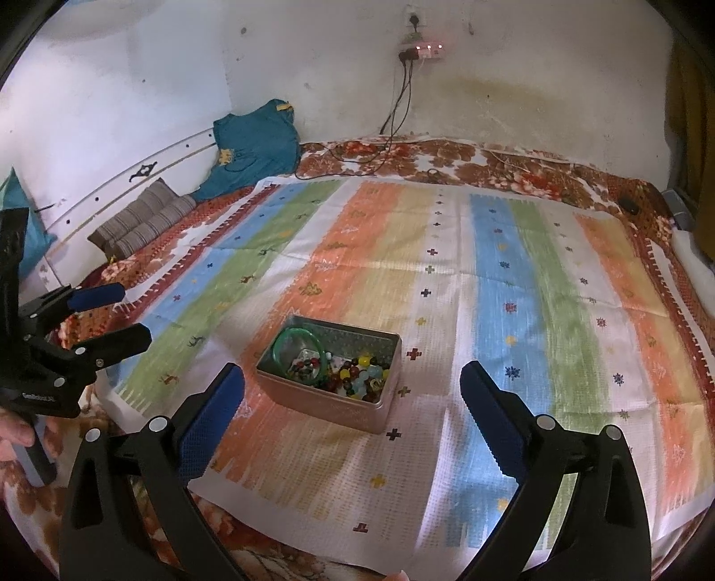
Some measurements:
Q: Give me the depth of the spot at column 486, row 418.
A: Around 3.4 in.
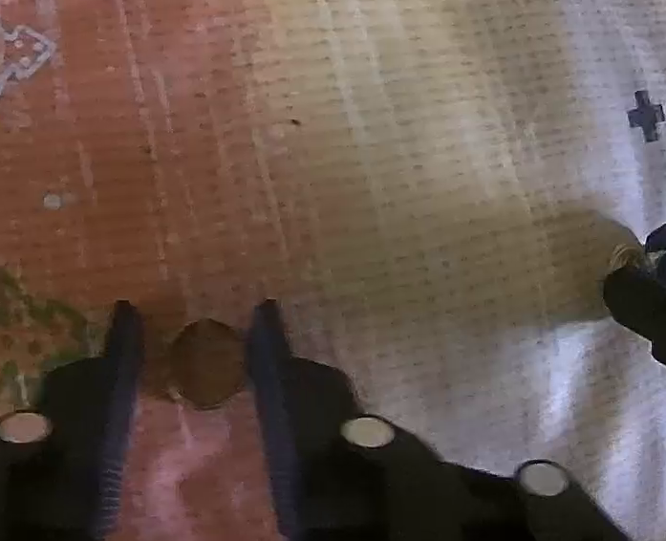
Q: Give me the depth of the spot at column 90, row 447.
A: Around 3.0 in.
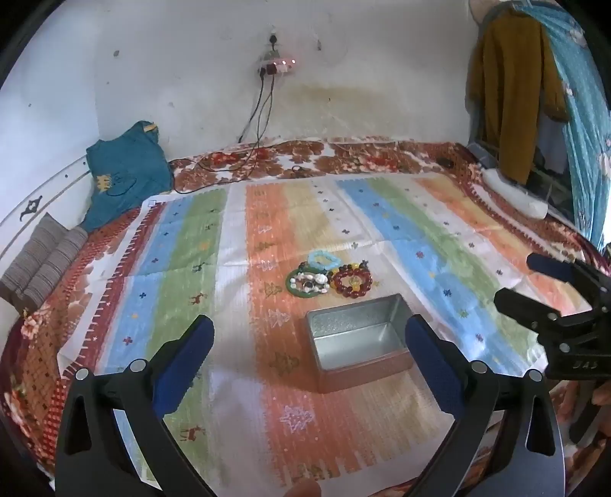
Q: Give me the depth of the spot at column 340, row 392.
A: Around 10.4 in.
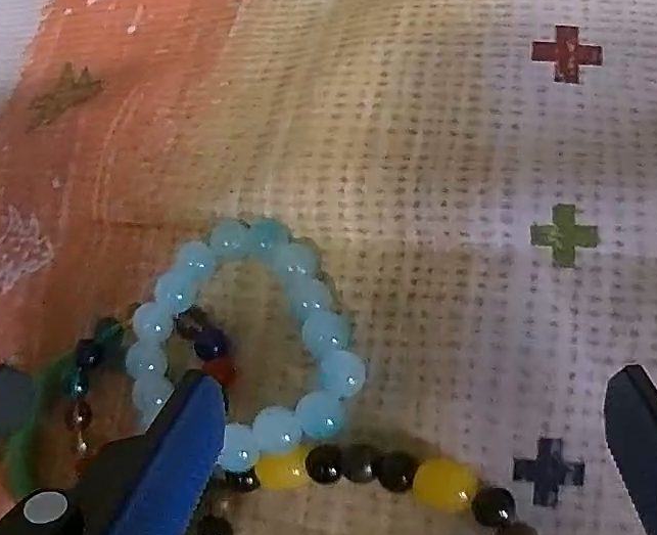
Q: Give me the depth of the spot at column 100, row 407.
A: Around 7.1 in.
